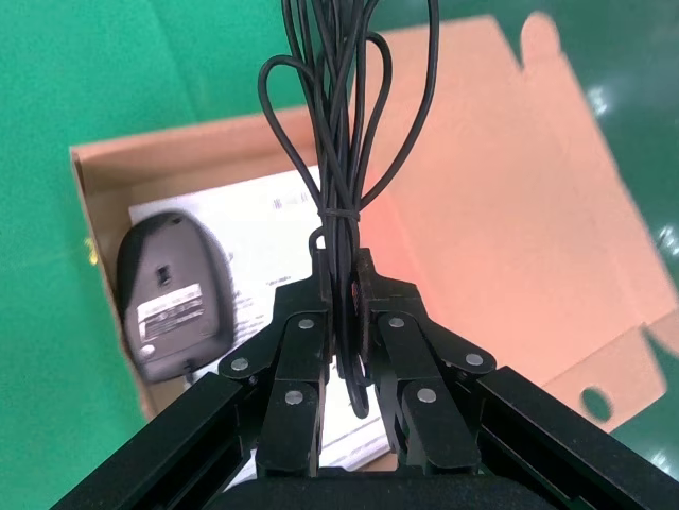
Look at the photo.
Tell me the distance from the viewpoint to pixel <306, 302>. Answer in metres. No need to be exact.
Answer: Seen from the camera, pixel <306, 302> lies at a depth of 0.13 m.
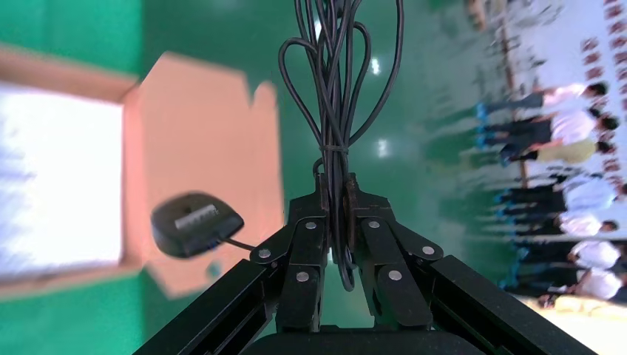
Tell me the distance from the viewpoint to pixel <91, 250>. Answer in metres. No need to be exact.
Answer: Seen from the camera, pixel <91, 250> lies at a depth of 0.39 m.
